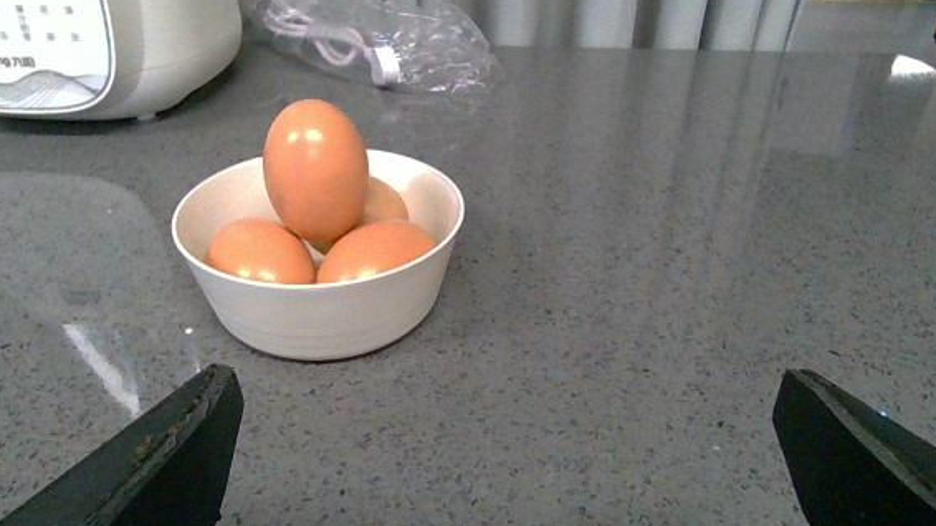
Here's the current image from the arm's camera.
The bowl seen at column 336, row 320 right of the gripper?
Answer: no
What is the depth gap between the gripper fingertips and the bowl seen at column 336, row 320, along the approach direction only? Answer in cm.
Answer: 11.5 cm
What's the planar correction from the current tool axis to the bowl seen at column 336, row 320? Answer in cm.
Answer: left: 4.7 cm, down: 7.5 cm
